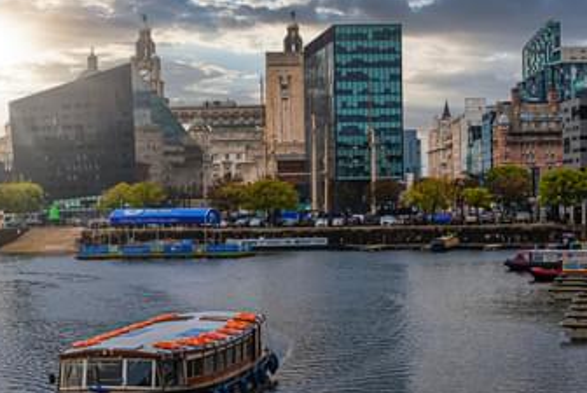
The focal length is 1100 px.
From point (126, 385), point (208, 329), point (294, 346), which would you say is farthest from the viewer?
point (294, 346)

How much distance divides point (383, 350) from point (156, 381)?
2923 centimetres

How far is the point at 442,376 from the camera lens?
66.2m

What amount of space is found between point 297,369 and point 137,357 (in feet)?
68.7

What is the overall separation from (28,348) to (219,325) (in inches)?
848

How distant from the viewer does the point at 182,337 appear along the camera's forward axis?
56.9 m

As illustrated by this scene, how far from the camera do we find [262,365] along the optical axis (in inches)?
2476

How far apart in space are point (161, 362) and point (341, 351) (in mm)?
27027

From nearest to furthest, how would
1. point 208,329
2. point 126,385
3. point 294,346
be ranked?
point 126,385 → point 208,329 → point 294,346

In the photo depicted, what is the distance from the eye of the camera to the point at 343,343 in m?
80.3

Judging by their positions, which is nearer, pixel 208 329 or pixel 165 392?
pixel 165 392

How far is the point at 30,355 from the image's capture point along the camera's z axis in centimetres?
7510

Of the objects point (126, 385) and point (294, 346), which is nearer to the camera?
point (126, 385)

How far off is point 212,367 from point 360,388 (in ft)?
35.6

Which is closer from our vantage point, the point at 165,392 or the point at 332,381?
the point at 165,392

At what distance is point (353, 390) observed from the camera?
6161cm

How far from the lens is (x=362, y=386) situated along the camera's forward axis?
62.7 meters

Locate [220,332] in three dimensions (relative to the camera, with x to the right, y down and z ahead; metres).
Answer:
(-3.95, 7.42, 59.69)

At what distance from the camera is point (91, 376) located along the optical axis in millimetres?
49461

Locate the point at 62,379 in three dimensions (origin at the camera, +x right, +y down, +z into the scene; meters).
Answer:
(-10.57, 8.40, 49.85)

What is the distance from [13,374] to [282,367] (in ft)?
55.1

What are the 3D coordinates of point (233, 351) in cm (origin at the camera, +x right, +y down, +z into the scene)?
(-319, 822, 5801)

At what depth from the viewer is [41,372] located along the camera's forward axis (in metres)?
67.7
